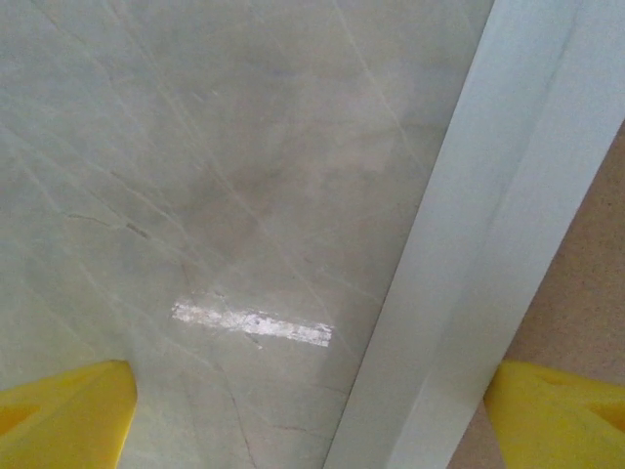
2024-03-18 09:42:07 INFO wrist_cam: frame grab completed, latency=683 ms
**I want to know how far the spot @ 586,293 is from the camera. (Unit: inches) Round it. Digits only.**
5

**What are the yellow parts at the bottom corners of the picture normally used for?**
Gripping objects

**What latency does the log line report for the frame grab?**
The log line reports a latency of 683 ms.

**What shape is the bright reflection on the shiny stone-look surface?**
It is a long, thin strip.

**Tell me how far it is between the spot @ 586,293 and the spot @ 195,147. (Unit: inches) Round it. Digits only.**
5

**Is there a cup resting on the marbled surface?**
No, there isn't.

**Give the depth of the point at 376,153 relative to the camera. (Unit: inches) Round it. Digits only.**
3

